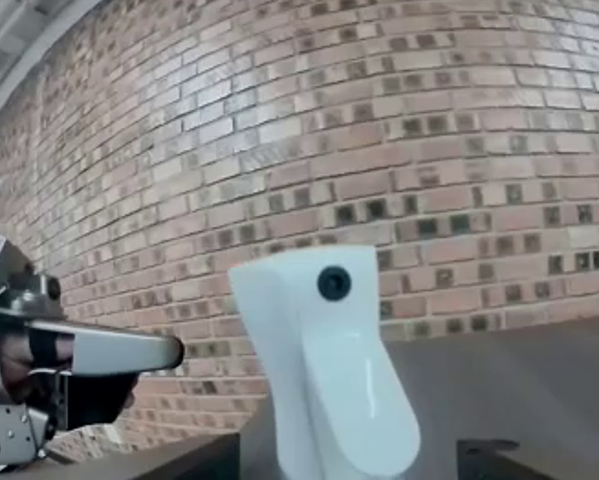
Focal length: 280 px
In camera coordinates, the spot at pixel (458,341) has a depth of 49.4 cm.
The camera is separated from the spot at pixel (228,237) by 77.6 cm.
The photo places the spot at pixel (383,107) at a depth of 66.1 cm.
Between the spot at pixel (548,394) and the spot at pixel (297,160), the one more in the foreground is the spot at pixel (548,394).
